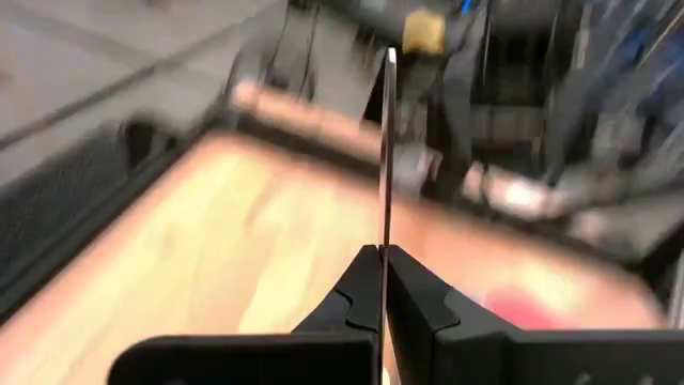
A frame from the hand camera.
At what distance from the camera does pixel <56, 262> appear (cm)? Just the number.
29.9

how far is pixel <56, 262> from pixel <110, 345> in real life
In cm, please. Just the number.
9.4

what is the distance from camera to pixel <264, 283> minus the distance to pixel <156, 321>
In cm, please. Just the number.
6.5

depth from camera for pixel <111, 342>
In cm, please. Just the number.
27.5

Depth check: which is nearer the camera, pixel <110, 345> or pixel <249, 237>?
pixel <110, 345>

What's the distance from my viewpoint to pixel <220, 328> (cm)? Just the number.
31.2

